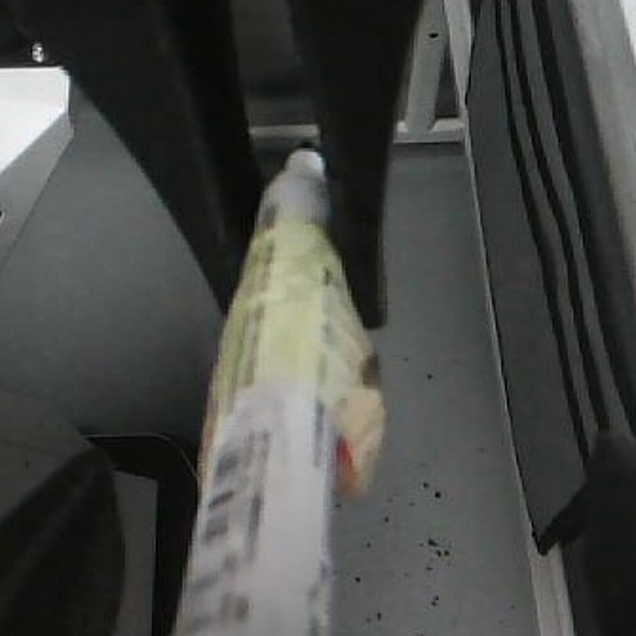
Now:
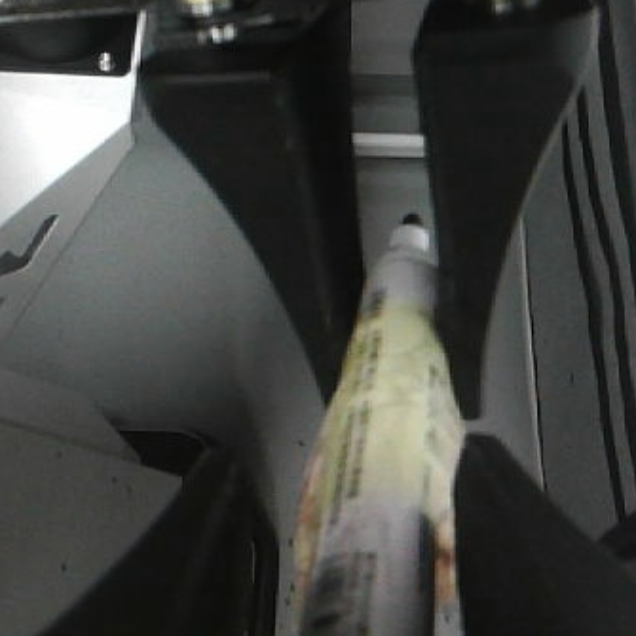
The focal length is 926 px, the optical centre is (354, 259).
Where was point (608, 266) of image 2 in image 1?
[558, 227]
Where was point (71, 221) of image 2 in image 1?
[16, 218]
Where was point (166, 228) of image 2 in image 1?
[123, 233]
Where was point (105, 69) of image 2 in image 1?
[39, 60]
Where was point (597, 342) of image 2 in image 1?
[553, 304]
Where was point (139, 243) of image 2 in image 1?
[97, 250]
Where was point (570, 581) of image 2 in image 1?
on the gripper
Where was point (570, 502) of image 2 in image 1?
[539, 466]
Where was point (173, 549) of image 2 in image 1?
on the gripper
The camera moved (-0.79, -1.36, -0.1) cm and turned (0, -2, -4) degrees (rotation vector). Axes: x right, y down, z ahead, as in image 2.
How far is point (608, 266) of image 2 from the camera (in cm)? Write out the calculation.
In image 1: (558, 227)
Lens distortion: small
Without the rotation = (558, 227) rotated by (0, 2, 4) degrees = (594, 242)
Parallax in y = 242 − 266 = -24 px
Pixels from centre = 242 − 259 = -17 px
Depth = (focal length × move down − pixels from centre × move ahead) ÷ parallax = (926 × (-1.36) − (-17) × (-0.1)) ÷ (-24) = (-1259.36 − 1.7) ÷ (-24) = -1261.06 ÷ (-24) = 52.5 cm
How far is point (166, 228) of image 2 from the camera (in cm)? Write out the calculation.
In image 1: (123, 233)
Lens distortion: small
Without the rotation = (123, 233) rotated by (0, 2, 4) degrees = (159, 218)
Parallax in y = 218 − 228 = -10 px
Pixels from centre = 218 − 259 = -41 px
Depth = (focal length × move down − pixels from centre × move ahead) ÷ parallax = (926 × (-1.36) − (-41) × (-0.1)) ÷ (-10) = (-1259.36 − 4.1) ÷ (-10) = -1263.46 ÷ (-10) = 126.3 cm
